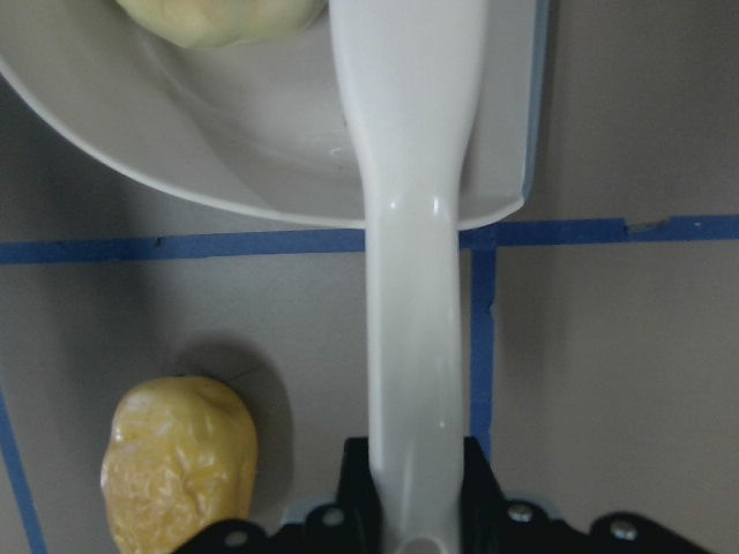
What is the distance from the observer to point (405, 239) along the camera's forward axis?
0.409 feet

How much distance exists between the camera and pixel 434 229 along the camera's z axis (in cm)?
12.5

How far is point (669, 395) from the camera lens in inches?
9.02

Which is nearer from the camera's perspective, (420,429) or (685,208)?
(420,429)

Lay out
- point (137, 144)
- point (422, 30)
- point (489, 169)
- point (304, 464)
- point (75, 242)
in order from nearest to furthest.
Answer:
point (422, 30) → point (137, 144) → point (489, 169) → point (75, 242) → point (304, 464)

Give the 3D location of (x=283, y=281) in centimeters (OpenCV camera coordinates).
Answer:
(-4.0, 0.3, 23.0)

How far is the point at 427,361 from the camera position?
12.6 cm

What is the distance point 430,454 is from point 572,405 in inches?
5.19

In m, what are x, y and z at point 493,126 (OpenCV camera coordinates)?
(0.044, -0.055, 0.200)

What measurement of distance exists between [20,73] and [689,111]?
0.226 metres

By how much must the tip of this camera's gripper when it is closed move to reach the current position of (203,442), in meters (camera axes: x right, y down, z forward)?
(-0.078, 0.006, 0.049)

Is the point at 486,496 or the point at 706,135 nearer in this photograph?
the point at 486,496

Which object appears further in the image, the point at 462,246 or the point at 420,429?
the point at 462,246

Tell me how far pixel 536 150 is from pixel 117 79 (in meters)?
0.152

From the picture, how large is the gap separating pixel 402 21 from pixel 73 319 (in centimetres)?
21.0

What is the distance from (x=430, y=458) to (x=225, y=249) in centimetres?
13.8

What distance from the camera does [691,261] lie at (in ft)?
0.692

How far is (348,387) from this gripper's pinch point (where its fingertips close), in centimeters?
8.7

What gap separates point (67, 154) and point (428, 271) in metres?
0.180

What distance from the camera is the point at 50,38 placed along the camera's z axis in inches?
6.54

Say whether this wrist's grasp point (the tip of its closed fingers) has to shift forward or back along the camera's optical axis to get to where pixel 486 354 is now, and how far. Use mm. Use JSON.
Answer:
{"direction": "forward", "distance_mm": 72}

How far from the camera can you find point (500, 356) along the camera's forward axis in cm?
23.1

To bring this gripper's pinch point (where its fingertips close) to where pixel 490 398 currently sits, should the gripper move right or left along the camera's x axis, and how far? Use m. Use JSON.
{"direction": "right", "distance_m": 0.040}

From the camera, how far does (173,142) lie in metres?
0.184

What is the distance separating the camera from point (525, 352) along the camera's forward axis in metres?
0.230

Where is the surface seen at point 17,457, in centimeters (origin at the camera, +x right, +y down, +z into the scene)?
(-18.8, 9.7, 27.8)

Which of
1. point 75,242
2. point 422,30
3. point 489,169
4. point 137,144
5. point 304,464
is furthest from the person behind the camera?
point 304,464
